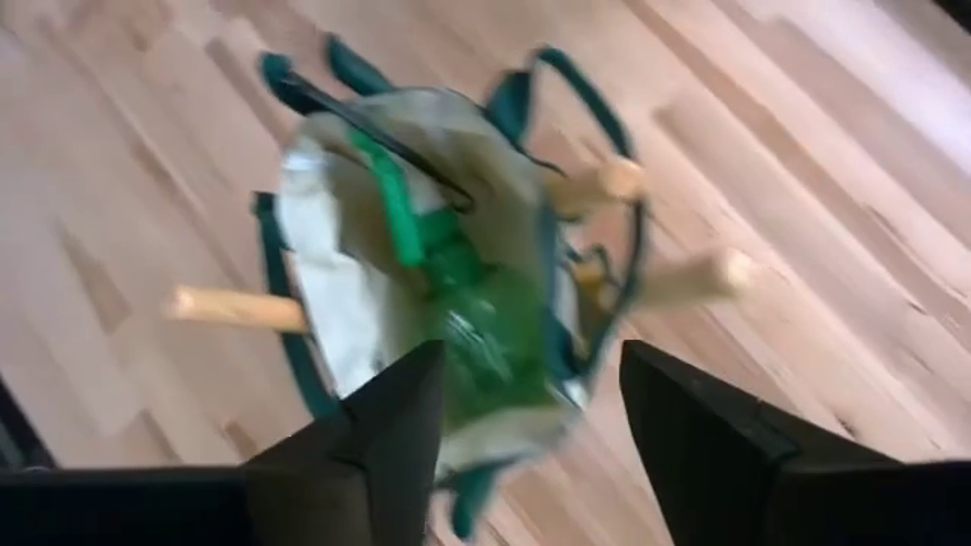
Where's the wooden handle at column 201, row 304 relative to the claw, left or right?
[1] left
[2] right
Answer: 1
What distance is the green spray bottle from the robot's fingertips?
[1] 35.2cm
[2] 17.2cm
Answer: 2
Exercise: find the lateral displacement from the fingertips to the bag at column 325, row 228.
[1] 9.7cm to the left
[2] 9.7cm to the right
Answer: 1
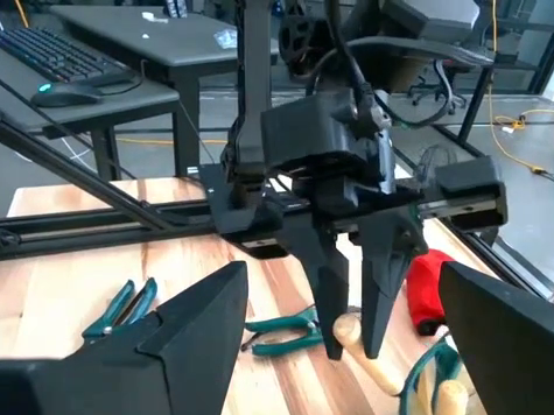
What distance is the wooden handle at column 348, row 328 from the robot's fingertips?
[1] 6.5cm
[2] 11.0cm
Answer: 2
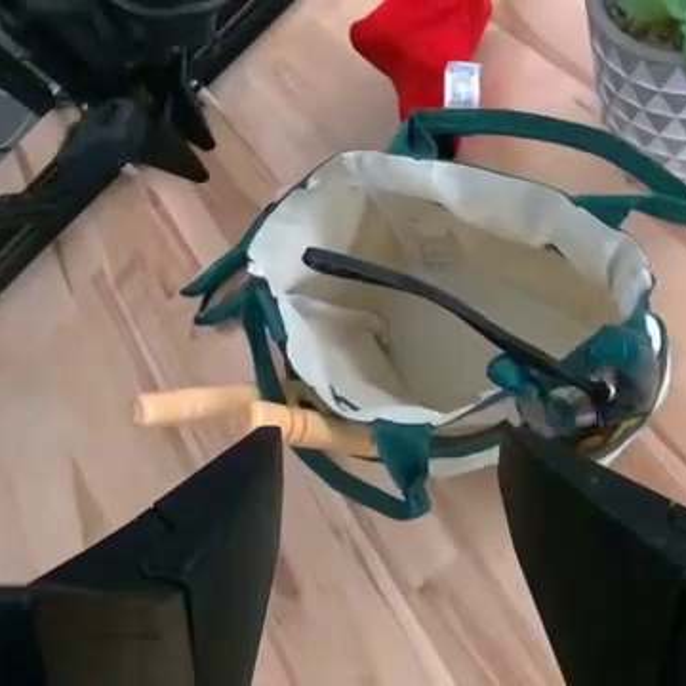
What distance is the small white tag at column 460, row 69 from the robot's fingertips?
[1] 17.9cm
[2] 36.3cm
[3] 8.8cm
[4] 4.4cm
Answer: 2
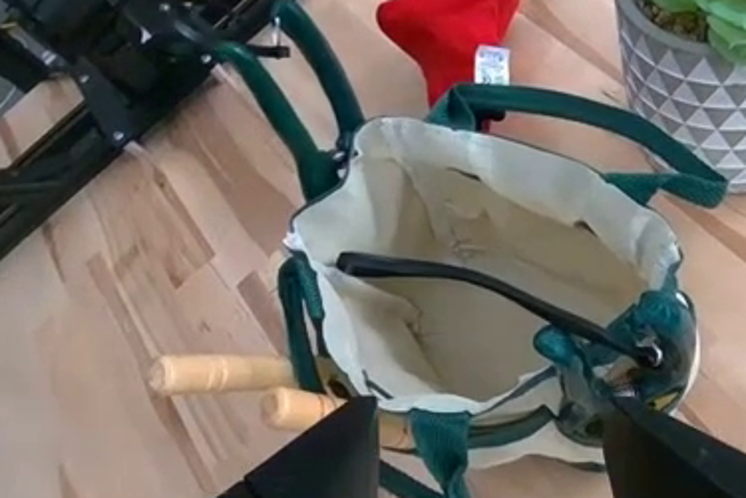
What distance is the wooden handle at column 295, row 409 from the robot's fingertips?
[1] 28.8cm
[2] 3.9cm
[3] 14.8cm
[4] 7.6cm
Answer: 3
